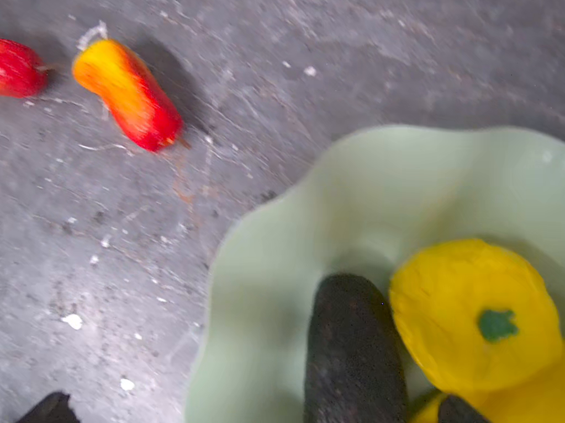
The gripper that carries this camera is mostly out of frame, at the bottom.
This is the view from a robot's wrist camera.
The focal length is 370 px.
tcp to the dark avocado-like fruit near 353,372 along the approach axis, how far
I'd say 5.0 cm.
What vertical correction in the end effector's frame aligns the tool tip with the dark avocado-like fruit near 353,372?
In gripper coordinates, the vertical correction needed to align with the dark avocado-like fruit near 353,372 is 4.9 cm down.
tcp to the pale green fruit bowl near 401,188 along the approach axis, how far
I'd say 10.0 cm.
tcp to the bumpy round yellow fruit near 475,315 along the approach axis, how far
I'd say 5.4 cm.
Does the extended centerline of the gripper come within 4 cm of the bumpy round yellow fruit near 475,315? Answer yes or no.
no
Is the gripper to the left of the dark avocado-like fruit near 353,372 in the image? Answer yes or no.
yes
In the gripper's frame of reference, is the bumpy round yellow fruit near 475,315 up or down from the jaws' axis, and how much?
For the arm to point straight at the bumpy round yellow fruit near 475,315, its up/down shift in the end effector's frame is 2.2 cm down.
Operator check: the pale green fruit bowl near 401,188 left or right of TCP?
For the pale green fruit bowl near 401,188, it's right.
